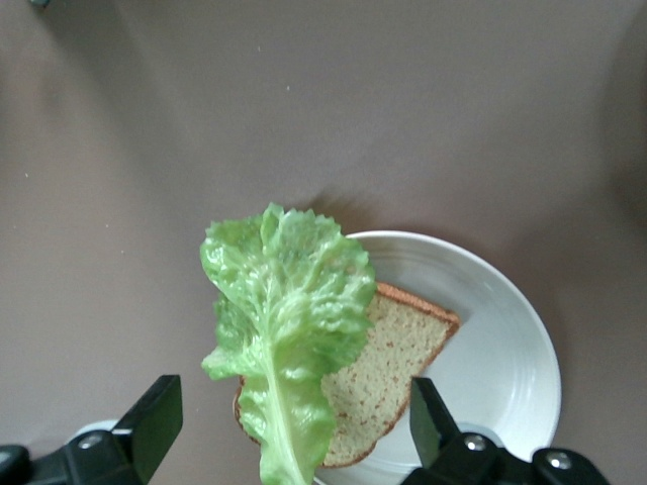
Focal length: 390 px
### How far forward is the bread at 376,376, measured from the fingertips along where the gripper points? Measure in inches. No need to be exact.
3 inches

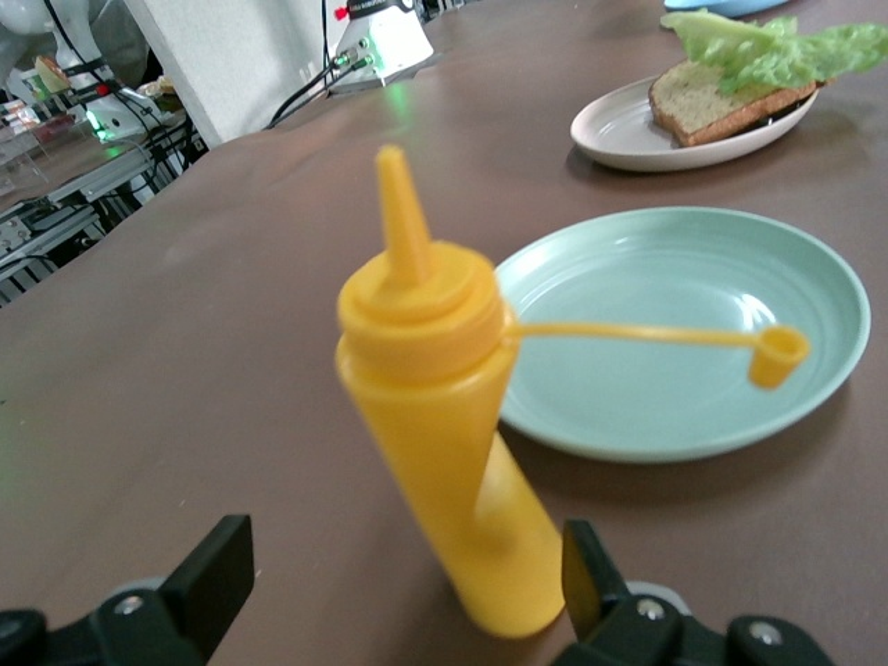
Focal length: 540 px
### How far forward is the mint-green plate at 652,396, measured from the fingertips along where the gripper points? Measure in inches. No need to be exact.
4 inches

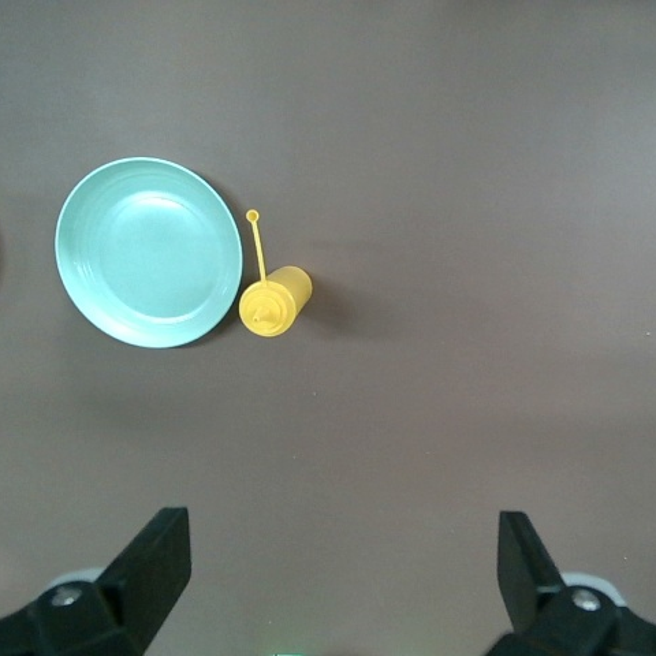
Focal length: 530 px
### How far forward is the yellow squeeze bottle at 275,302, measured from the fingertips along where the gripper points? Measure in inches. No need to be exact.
11 inches

